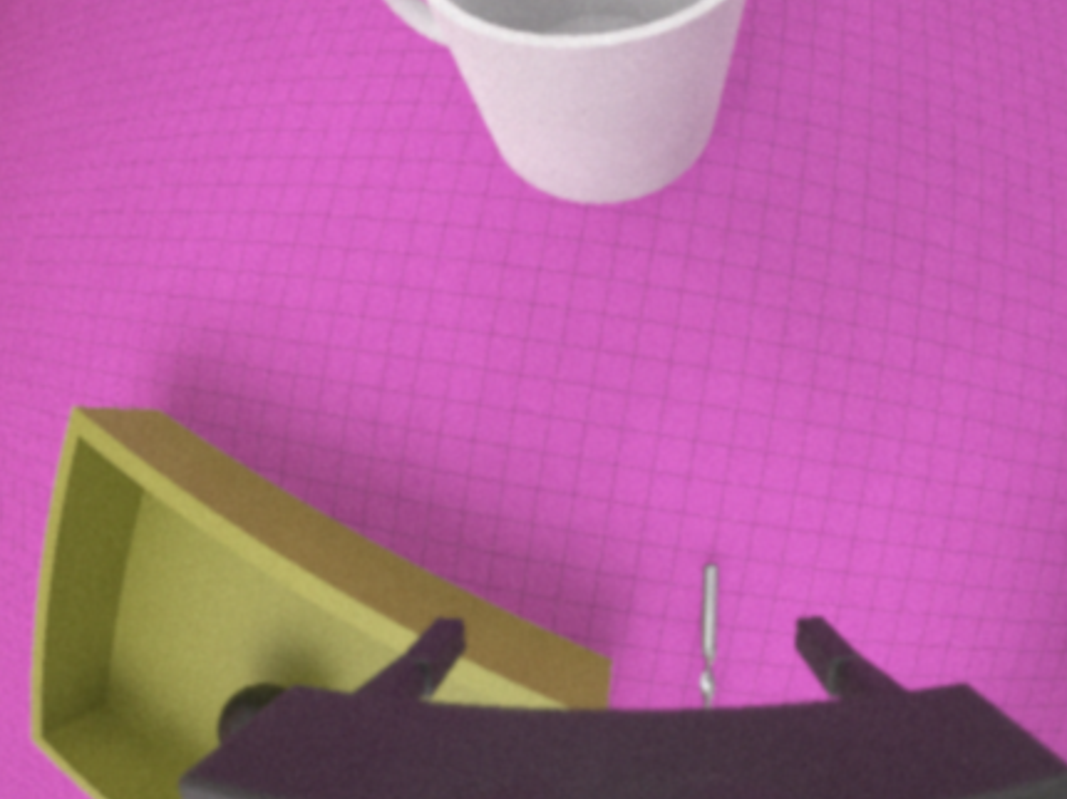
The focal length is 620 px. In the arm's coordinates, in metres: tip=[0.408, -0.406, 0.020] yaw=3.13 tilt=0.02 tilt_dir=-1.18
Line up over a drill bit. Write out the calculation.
Drill bit: pixel (708, 629)
Where the gripper would land: (631, 576)
Gap right in the image ~ 0.028 m
Gap up in the image ~ -0.019 m
Image right, in the arm's axes = (cos(yaw), sin(yaw)) = (cos(3.13), sin(3.13)) = (-1.000, 0.012)
Image up, in the arm's axes = (-sin(yaw), cos(yaw)) = (-0.012, -1.000)
Move = gap right * image right + gap up * image up = 0.028 * (-1.000, 0.012) + (-0.019) * (-0.012, -1.000) = (-0.028, 0.019) m
Target = tip + move = (0.408, -0.406) + (-0.028, 0.019) = (0.380, -0.387) m
Length of the move = sqrt((-0.028)**2 + 0.019**2) = 0.034 m
Already lined up (within 0.02 m)? 0.034 >= 0.02, so no
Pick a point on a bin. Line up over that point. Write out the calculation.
Bin: pixel (222, 624)
Where the gripper would land: (631, 576)
Gap right in the image ~ -0.174 m
Gap up in the image ~ -0.030 m
Image right, in the arm's axes = (cos(yaw), sin(yaw)) = (cos(3.13), sin(3.13)) = (-1.000, 0.012)
Image up, in the arm's axes = (-sin(yaw), cos(yaw)) = (-0.012, -1.000)
Move = gap right * image right + gap up * image up = -0.174 * (-1.000, 0.012) + (-0.030) * (-0.012, -1.000) = (0.174, 0.028) m
Target = tip + move = (0.408, -0.406) + (0.174, 0.028) = (0.582, -0.378) m
Length of the move = sqrt(0.174**2 + 0.028**2) = 0.176 m
Already lined up (within 0.02 m)? 0.176 >= 0.02, so no
